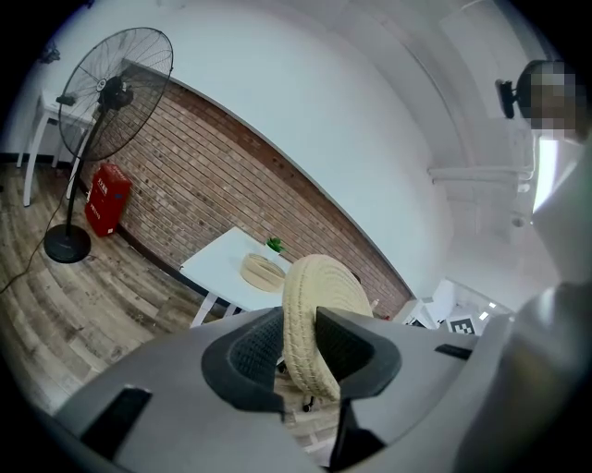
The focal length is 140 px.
Now determine: the surface at (282, 318) or the box near (263, 271), which is farther from the camera?
Answer: the box near (263, 271)
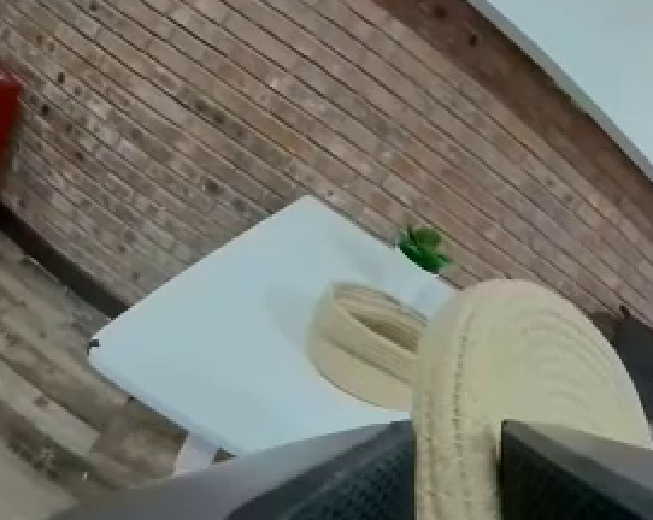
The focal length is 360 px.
Now determine: the box near (365, 340) or the surface at (256, 37), which is farther from the camera?
Answer: the surface at (256, 37)
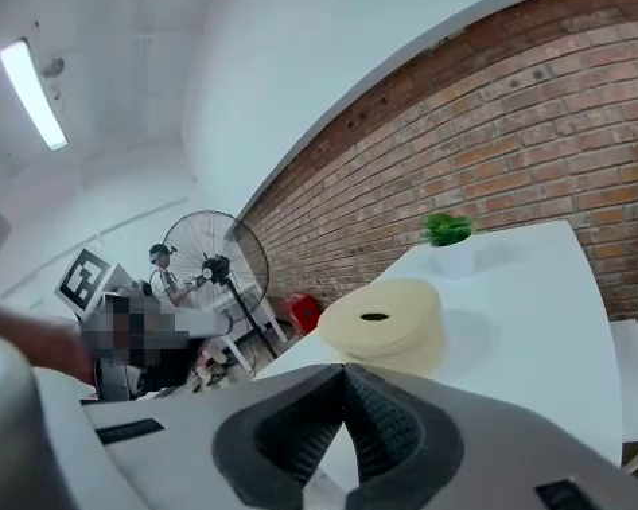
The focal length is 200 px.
Now determine: the surface at (386, 342) or the surface at (245, 183), which is farther from the camera?
Answer: the surface at (245, 183)
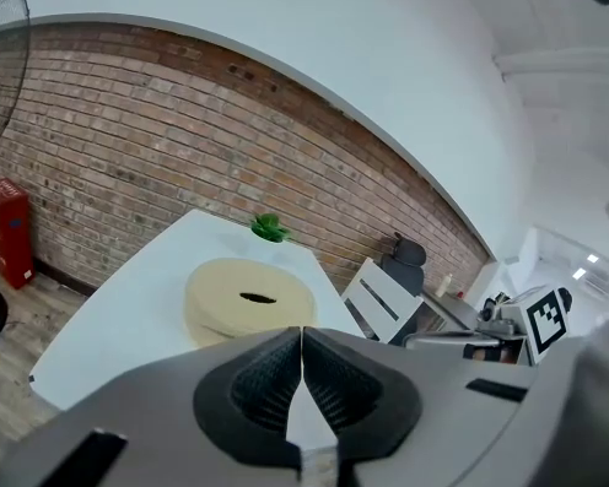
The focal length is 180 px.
Now determine: the surface at (343, 328) or the surface at (287, 128), which is farther from the camera?
Answer: the surface at (287, 128)
